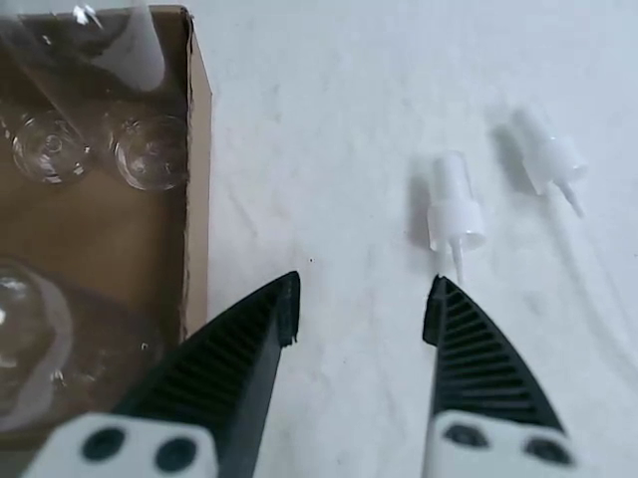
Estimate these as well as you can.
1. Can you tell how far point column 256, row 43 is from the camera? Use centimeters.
23.5 centimeters.
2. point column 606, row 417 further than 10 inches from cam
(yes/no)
no
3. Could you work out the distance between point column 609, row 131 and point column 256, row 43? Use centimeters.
The distance is about 18.4 centimeters.
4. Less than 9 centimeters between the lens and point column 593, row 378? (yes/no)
no
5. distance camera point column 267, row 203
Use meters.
Looks like 0.202 meters.
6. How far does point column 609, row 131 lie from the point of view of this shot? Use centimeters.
That's 22.4 centimeters.
